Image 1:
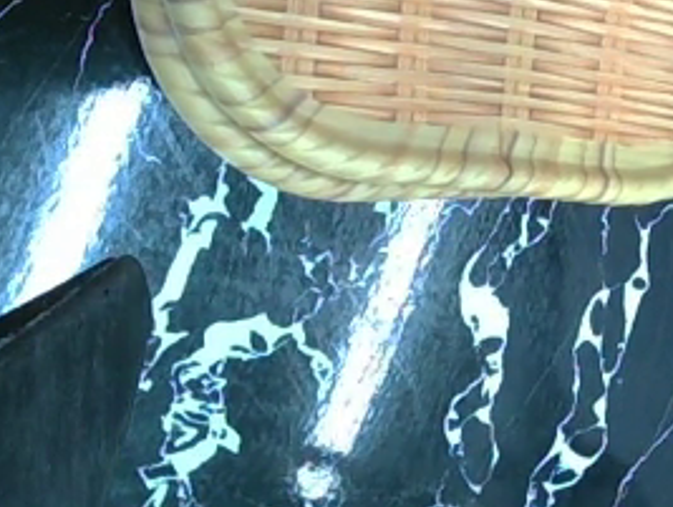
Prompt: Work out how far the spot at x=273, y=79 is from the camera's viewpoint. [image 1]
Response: 22.1 centimeters

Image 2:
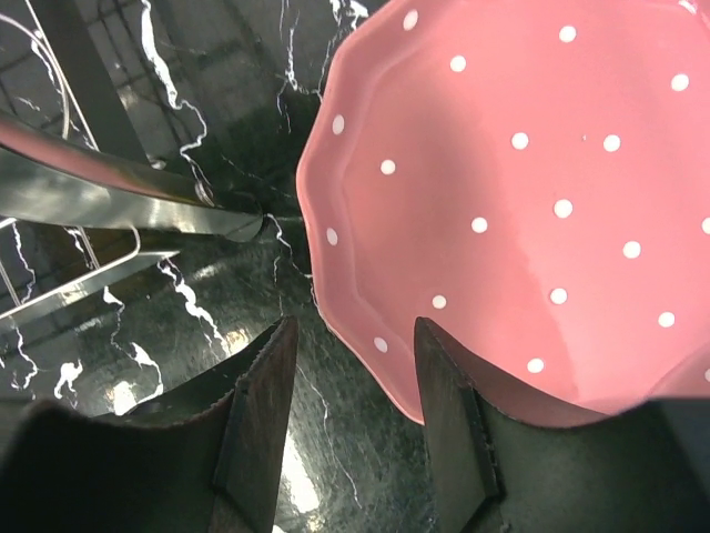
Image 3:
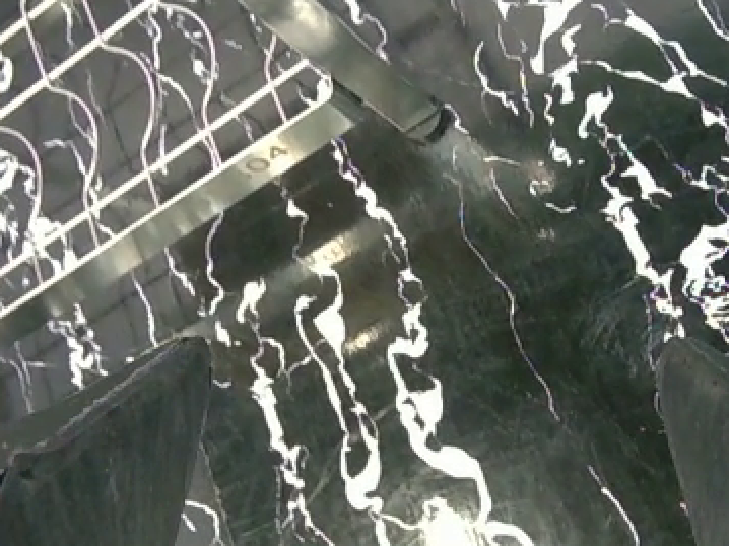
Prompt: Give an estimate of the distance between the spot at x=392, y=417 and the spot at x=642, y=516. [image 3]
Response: 11.6 centimeters

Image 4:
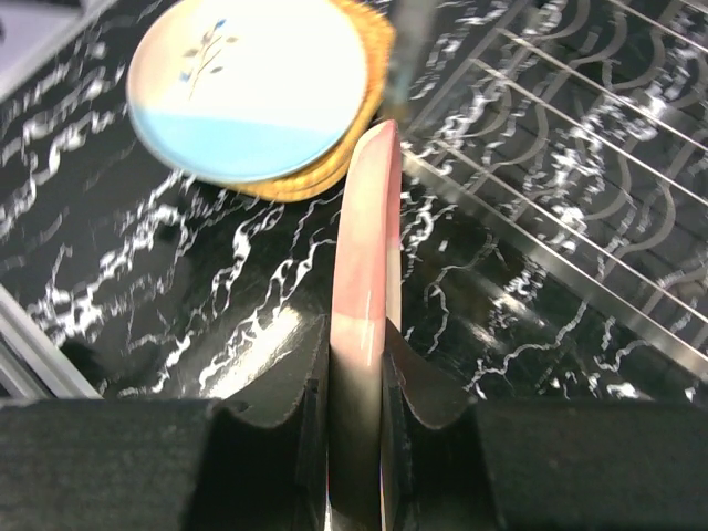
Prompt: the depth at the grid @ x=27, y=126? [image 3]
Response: 49.2 centimeters

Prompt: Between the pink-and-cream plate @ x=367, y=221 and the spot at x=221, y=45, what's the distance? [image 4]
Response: 35.0 centimeters

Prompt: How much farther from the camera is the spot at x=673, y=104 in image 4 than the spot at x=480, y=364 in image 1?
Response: 7.9 centimeters

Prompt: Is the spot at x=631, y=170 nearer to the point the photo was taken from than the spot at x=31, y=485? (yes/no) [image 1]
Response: No

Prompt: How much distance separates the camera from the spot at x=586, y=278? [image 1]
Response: 32.8 centimeters

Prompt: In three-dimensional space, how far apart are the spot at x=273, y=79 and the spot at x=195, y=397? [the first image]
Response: 10.3 centimeters

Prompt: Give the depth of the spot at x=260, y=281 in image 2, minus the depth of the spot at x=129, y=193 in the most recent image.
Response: -20.4 centimeters

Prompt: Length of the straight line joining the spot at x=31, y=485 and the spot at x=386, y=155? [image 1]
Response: 13.9 centimeters

